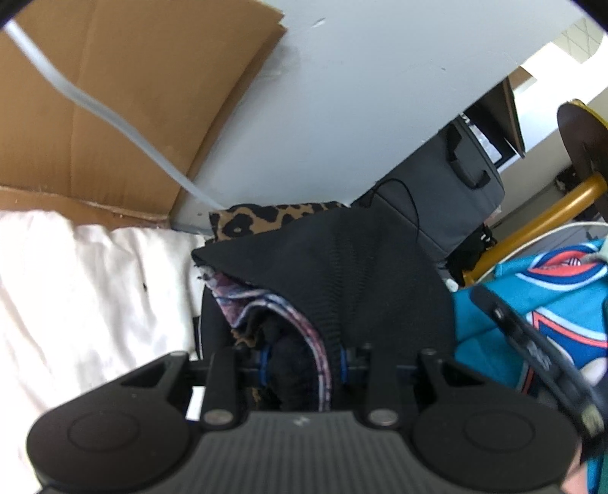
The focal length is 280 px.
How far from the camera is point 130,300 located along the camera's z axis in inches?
6.55

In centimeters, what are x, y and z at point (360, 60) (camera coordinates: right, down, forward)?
(5.0, -16.9, 18.1)

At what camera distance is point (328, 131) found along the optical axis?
0.800 ft

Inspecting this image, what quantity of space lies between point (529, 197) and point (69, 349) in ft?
7.85

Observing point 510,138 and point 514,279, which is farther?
point 510,138

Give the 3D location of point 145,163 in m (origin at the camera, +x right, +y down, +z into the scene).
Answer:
(-0.134, -0.090, 0.207)

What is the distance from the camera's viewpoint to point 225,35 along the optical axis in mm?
126

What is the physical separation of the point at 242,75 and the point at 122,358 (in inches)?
8.10

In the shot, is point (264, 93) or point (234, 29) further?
point (264, 93)

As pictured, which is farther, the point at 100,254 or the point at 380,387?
the point at 100,254

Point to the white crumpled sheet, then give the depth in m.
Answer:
[76, 289], 0.145 m

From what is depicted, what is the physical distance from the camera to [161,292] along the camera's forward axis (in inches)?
7.30

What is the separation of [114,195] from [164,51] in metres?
0.14

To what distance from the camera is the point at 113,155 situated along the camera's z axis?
189 millimetres

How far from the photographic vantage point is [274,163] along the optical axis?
0.847 ft

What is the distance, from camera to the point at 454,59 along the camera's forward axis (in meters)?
0.18

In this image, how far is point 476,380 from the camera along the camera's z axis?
0.07 metres

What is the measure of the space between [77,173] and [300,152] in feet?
0.71
